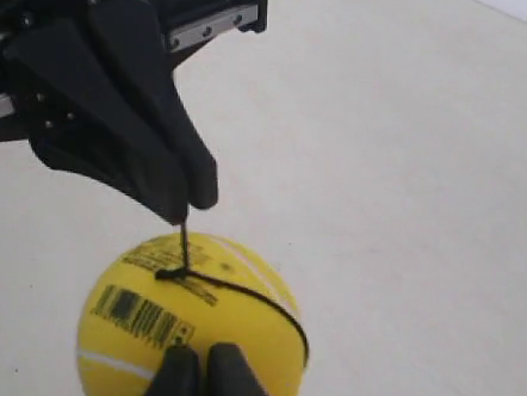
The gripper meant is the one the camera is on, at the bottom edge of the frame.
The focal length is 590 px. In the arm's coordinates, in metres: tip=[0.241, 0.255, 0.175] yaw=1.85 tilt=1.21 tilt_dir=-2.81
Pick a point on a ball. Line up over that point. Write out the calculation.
Ball: at (210, 290)
Going straight down, the gripper lands at: (205, 385)
Error right in the picture ≈ 0.003 m
Error up in the picture ≈ 0.013 m
Picture right, in the arm's axes = (cos(yaw), sin(yaw)) = (cos(1.85), sin(1.85)) = (-0.276, 0.961)
Picture up, in the arm's axes = (-sin(yaw), cos(yaw)) = (-0.961, -0.276)
Move = error right * picture right + error up * picture up = 0.003 * (-0.276, 0.961) + 0.013 * (-0.961, -0.276) = (-0.013, -0.001) m
New position = tip + move = (0.241, 0.255) + (-0.013, -0.001) = (0.228, 0.254) m
Length of the move = sqrt((-0.013)^2 + (-0.001)^2) = 0.013 m
Lined up before moving (within 0.02 m)? 0.013 < 0.02, so yes
